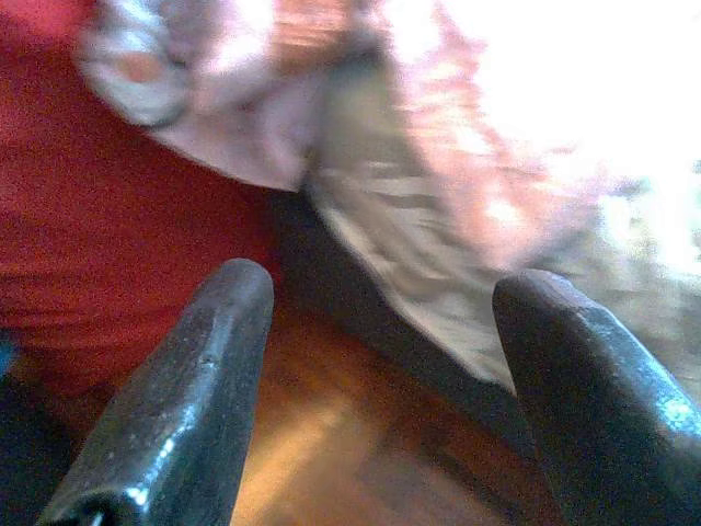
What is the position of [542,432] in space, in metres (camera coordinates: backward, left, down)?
(-0.080, -0.035, 0.031)

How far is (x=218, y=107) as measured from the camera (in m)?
0.36

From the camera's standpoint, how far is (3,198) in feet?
1.26

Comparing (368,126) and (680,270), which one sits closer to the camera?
(680,270)

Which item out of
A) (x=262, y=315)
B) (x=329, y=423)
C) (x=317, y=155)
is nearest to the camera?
(x=262, y=315)

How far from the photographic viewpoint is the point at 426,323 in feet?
1.54

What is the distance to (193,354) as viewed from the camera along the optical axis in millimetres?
64

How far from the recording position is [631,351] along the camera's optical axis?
0.07 metres

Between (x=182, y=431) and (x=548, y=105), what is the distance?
31.5 centimetres

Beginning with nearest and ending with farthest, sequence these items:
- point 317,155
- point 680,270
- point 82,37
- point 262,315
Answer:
point 262,315 < point 680,270 < point 82,37 < point 317,155

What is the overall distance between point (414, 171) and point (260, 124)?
13.7 cm

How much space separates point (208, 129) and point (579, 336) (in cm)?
37.7

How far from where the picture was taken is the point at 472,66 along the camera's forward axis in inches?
12.33

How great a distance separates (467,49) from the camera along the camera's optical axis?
1.028 feet

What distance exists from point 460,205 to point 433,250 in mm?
79

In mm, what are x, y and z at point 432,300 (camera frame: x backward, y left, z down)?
(-445, -81, 38)

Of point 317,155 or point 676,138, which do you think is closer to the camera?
point 676,138

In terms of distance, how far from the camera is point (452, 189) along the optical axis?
33.2cm

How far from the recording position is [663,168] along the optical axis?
28.9cm

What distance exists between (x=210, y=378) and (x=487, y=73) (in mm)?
313

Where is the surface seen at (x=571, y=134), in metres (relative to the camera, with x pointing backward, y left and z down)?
(-0.289, -0.145, -0.085)

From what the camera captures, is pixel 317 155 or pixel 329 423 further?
pixel 329 423

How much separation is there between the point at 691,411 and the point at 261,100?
355mm
